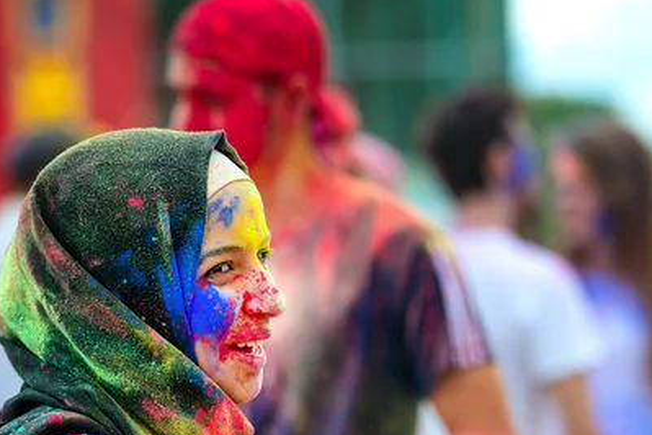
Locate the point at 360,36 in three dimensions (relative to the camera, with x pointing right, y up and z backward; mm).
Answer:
(615, 3240, -57260)

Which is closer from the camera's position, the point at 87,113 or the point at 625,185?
the point at 625,185

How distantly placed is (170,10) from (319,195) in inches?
2074

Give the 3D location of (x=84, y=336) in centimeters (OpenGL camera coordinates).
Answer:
(-25, -12, -327)

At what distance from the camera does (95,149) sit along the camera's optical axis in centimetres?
337

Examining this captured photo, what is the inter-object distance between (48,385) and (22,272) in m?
0.14

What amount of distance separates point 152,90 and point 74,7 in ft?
6.94

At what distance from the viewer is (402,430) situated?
559cm

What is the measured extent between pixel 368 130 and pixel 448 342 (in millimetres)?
51935

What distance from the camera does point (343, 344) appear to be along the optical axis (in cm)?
554

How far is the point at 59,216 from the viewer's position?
334 cm

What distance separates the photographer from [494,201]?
8.22 m

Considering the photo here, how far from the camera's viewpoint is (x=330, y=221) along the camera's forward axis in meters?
5.70

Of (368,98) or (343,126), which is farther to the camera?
(368,98)

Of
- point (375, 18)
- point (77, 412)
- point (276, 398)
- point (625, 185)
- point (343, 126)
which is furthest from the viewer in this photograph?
point (375, 18)

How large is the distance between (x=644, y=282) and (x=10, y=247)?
241 inches

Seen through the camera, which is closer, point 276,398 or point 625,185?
point 276,398

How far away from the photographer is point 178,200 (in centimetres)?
334

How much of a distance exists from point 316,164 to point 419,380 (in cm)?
52

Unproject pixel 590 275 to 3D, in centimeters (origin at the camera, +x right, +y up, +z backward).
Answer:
(82, -18, -985)

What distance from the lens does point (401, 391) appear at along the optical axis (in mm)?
5584

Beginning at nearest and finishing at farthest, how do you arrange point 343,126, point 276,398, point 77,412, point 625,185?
point 77,412 → point 276,398 → point 343,126 → point 625,185

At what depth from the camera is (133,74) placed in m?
57.4
